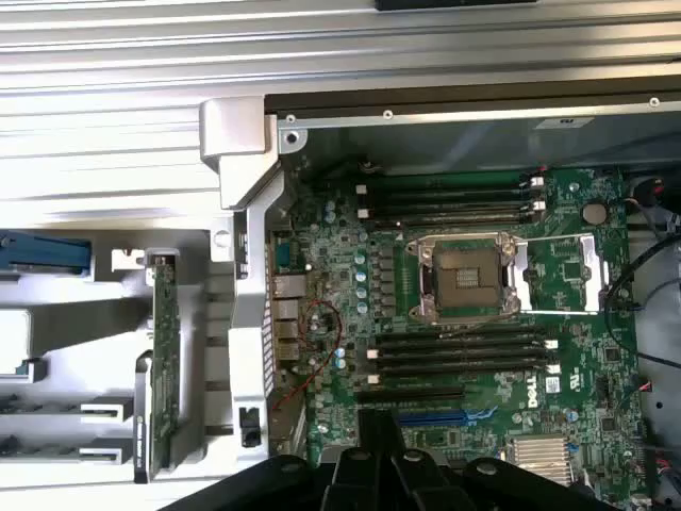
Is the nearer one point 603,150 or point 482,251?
point 603,150

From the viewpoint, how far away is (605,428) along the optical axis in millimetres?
355

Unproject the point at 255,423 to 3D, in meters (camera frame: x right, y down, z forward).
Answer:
(-0.042, 0.081, 0.208)

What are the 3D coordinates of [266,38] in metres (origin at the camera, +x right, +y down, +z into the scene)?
(-0.069, -0.210, 0.394)

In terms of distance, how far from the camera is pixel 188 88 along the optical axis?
393mm

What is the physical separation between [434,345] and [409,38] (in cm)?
28.2

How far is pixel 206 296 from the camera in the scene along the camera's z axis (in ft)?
1.25

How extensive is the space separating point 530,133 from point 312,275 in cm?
19.9

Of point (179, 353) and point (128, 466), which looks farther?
point (128, 466)

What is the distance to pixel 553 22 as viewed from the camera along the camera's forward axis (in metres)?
0.39

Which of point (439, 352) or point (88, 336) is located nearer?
point (88, 336)

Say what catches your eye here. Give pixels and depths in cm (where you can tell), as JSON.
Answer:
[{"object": "grey holder", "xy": [14, 336]}, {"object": "ram", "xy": [163, 363], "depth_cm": 31.3}, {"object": "motherboard", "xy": [341, 257], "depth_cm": 36.4}, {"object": "processor socket", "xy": [468, 277], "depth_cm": 36.2}]

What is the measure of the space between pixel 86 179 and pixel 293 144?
275mm

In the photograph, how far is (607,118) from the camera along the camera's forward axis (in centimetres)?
24.5

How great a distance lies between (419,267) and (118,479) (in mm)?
328

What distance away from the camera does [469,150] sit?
308 millimetres

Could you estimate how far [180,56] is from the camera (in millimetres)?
396

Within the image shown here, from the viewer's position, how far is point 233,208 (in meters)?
0.22
